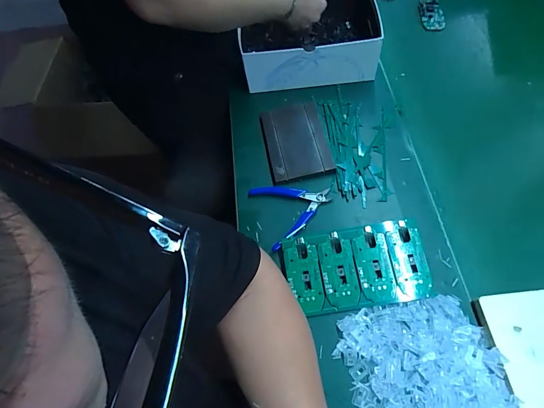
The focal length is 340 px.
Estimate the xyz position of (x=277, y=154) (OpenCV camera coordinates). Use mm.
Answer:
(9, -79, 547)

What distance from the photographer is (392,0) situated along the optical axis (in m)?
0.73

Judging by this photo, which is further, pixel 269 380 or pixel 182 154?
pixel 182 154

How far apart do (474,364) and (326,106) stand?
0.43 metres

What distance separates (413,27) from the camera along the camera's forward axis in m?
0.70

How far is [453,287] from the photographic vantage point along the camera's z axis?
1.473 ft

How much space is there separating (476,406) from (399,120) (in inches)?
16.31

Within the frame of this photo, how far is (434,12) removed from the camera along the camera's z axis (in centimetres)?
68.6

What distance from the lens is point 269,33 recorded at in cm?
64.2

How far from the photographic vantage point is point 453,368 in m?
0.39

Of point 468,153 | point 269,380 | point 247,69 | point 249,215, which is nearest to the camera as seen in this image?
point 269,380

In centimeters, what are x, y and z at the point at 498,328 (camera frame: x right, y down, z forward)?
(27.5, 15.0, 41.3)

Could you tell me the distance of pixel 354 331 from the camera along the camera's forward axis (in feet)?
1.41

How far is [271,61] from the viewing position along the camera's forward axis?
0.56m

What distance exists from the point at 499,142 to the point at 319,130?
0.44m

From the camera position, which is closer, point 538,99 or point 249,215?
point 249,215

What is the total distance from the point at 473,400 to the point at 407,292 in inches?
5.18

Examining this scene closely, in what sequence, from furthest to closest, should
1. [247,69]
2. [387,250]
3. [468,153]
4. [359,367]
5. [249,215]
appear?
1. [468,153]
2. [247,69]
3. [249,215]
4. [387,250]
5. [359,367]

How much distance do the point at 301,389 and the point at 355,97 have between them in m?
0.47

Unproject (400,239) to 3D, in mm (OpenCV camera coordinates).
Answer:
(177, 49, 469)

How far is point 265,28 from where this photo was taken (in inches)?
24.88

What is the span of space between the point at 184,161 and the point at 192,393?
0.35 meters
